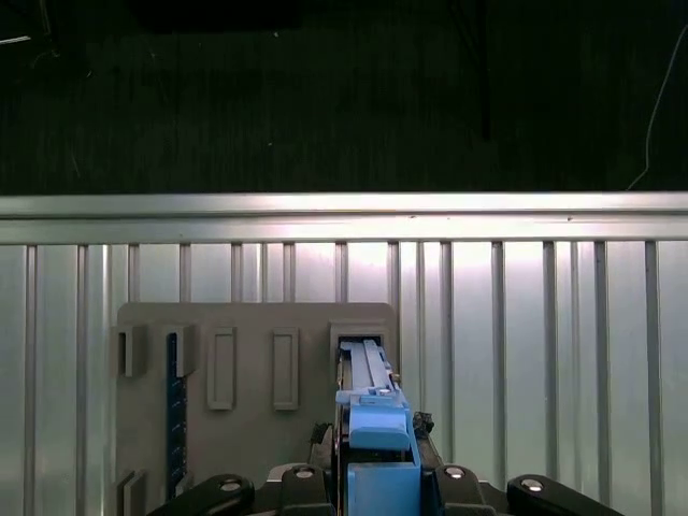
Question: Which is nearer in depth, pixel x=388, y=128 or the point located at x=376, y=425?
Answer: the point located at x=376, y=425

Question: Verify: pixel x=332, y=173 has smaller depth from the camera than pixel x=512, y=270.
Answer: no

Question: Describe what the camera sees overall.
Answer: A gripper with black parts and a light blue piece reaches in from the bottom of the view, towards a flat grey plate with raised rectangular slots. The plate sits against a silvery, ribbed surface with a smooth rail along its far edge. Beyond the rail, everything is very dark.

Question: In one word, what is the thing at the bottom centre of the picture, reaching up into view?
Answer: Gripper

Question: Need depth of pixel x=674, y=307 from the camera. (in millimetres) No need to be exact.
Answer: about 322 mm

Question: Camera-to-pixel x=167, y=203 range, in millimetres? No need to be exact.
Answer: about 321 mm

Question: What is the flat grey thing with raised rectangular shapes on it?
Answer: A plate with slots

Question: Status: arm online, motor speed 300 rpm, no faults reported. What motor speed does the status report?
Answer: 300 rpm

